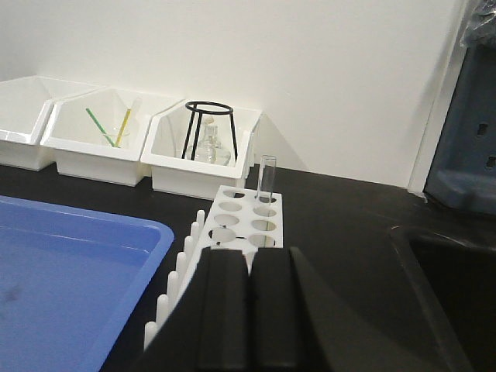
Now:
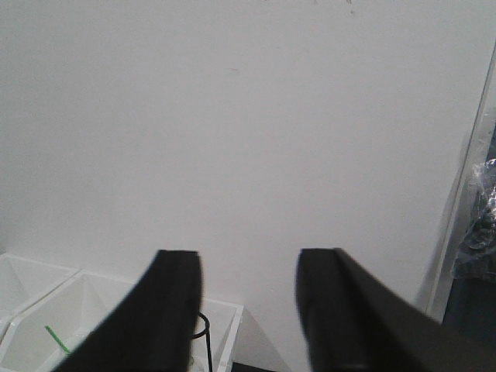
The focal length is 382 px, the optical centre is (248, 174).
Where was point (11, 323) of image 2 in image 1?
[55, 104]
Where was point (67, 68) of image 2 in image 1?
out of view
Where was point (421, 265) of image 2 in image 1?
[432, 56]
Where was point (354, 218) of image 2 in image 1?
[369, 11]
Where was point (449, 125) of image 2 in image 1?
out of view
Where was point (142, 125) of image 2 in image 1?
out of view
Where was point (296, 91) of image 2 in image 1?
out of view
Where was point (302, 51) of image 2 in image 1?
out of view
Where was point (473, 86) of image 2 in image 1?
out of view
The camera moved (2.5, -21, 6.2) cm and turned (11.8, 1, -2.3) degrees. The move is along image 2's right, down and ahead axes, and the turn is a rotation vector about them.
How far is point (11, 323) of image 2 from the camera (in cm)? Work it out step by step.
Match in image 1: (55, 104)
Lens distortion: small
With the camera's turn undone = (55, 104) rotated by (-11.8, -1, 2.3) degrees = (52, 175)
Shift in y = 175 - 323 = -148 px
Pixels from centre = 175 - 174 = 1 px
Depth = (focal length * move down - pixels from centre * move ahead) / shift = (382 * (-21) - 1 * 6.2) / (-148) = (-8022 - 6.2) / (-148) = -8028.2 / (-148) = 54.2 cm
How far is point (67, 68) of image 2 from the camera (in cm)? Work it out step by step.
Match in image 1: out of view, so can't triangulate
Estimated depth: about 69.1 cm
